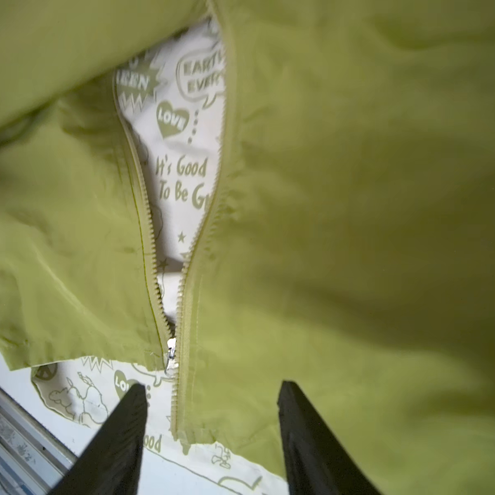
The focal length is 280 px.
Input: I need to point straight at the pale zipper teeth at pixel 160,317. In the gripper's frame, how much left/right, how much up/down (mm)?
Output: 37 millimeters left and 53 millimeters down
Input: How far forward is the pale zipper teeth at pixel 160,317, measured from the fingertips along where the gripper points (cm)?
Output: Around 10.0 centimeters
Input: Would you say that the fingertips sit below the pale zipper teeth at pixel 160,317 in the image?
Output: Yes
